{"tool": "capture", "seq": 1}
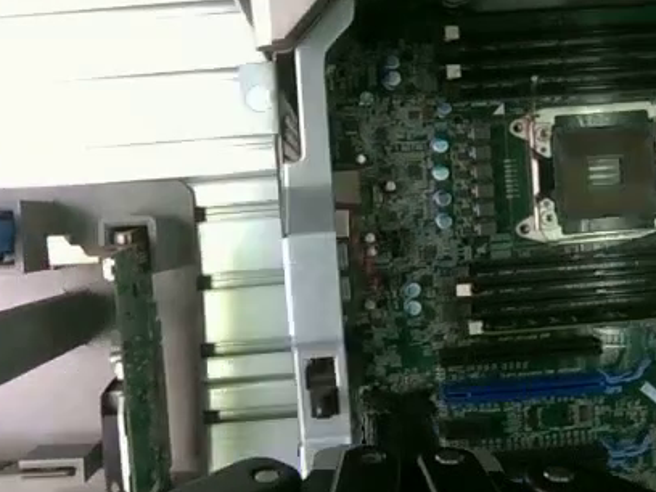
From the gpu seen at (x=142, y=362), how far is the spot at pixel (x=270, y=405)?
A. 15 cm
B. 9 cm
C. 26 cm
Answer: B
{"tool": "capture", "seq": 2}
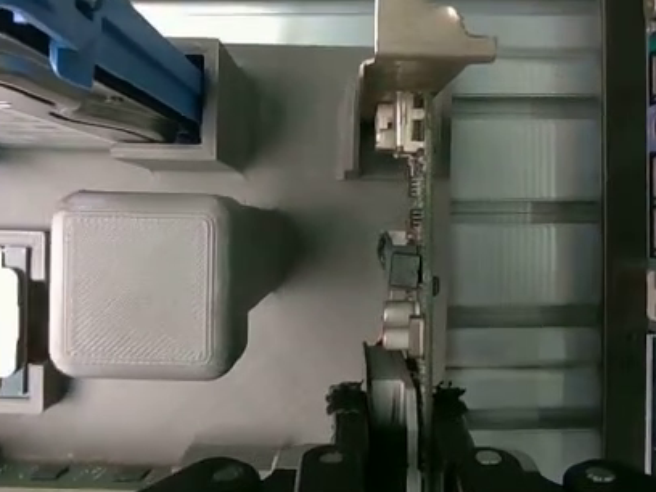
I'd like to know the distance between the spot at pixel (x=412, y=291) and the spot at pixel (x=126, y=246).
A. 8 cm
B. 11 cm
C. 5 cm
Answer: A
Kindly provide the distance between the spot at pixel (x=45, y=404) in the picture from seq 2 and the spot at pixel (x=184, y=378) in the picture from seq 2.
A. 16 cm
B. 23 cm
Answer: A
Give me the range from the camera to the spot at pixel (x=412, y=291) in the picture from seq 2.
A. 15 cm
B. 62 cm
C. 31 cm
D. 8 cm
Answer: A
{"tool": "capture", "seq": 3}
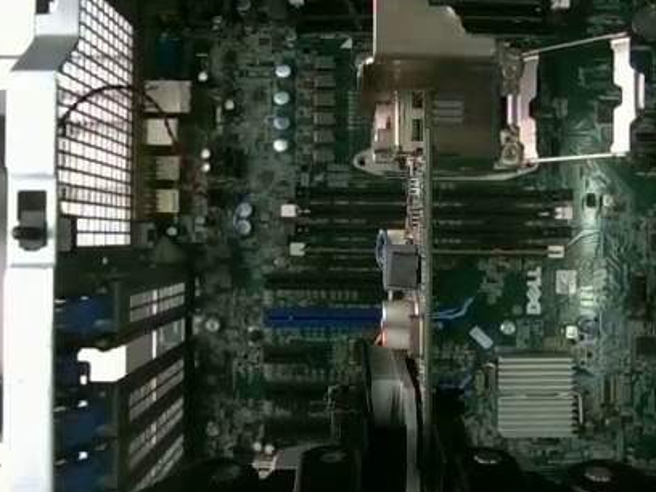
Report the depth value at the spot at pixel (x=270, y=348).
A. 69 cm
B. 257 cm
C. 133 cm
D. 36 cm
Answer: D
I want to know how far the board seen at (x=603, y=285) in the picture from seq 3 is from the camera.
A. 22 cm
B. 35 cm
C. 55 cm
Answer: B
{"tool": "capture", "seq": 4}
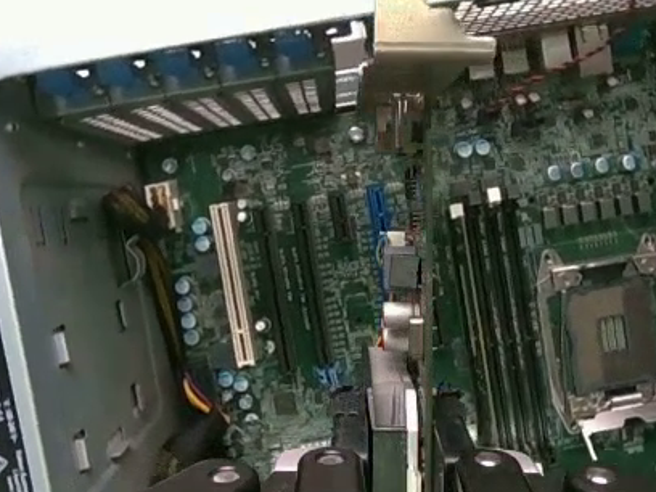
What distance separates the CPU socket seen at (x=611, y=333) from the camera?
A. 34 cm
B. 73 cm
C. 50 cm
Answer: A
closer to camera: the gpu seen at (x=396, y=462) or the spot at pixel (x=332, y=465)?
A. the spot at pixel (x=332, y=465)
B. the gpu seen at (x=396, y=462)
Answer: A
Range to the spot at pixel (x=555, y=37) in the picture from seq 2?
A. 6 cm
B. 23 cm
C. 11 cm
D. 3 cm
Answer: B
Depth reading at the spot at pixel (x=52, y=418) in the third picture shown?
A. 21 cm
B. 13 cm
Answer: A
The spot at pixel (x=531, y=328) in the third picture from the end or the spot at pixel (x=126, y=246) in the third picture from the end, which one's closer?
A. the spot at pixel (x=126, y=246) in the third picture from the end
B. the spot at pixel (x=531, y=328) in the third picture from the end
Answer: A
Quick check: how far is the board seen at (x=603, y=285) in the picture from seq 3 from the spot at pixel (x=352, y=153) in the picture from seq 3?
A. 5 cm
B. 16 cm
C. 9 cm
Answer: B
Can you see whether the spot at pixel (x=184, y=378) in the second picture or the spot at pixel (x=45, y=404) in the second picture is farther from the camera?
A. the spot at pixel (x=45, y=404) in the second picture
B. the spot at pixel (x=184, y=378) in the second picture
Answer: A
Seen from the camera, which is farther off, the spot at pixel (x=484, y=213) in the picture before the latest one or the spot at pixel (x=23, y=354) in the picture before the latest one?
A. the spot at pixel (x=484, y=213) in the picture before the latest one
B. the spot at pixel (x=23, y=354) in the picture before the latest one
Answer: A
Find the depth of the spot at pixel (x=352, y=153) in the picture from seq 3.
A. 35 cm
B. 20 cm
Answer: A
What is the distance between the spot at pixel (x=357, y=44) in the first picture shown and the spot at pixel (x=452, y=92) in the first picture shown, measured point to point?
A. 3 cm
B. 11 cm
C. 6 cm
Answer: C
